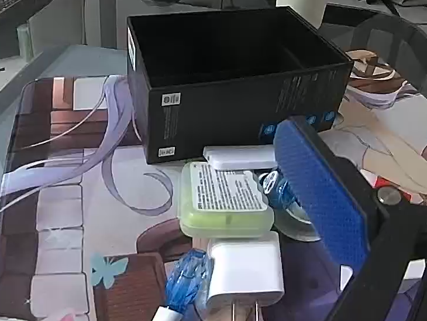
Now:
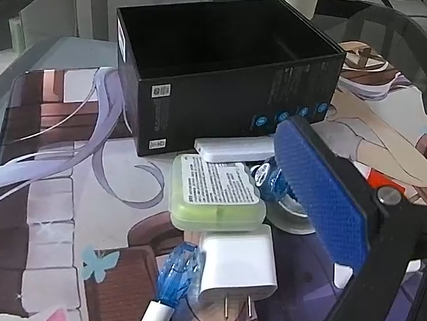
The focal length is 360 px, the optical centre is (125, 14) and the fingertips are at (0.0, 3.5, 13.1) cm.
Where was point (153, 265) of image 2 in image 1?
[161, 271]
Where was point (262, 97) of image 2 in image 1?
[270, 106]
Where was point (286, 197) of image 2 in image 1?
[293, 204]
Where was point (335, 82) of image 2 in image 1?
[342, 90]
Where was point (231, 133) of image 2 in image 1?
[240, 141]
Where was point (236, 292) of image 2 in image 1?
[243, 297]
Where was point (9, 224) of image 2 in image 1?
[18, 229]
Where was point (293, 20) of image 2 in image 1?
[301, 29]
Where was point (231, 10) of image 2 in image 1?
[239, 19]
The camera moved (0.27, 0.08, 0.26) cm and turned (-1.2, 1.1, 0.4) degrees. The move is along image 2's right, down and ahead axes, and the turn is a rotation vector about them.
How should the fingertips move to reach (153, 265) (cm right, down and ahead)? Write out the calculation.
Match in image 1: (161, 271)
Lens distortion: too large to triangulate
Depth ≈ 17.8 cm
Right of the camera ≈ 1.7 cm
Down from the camera ≈ 15.1 cm
From the fingertips = (right, down, depth) − fingertips = (1.7, 15.1, 17.8) − (0.0, 3.5, 13.1) = (1.7, 11.6, 4.7) cm
Between the fingers? no
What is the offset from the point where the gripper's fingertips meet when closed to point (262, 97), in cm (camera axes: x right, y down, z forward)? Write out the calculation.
Match in image 1: (270, 106)
Lens distortion: too large to triangulate
Depth ≈ 25.2 cm
Right of the camera ≈ 10.3 cm
Down from the camera ≈ 6.2 cm
From the fingertips = (right, down, depth) − fingertips = (10.3, 6.2, 25.2) − (0.0, 3.5, 13.1) = (10.3, 2.7, 12.1) cm
Between the fingers? no
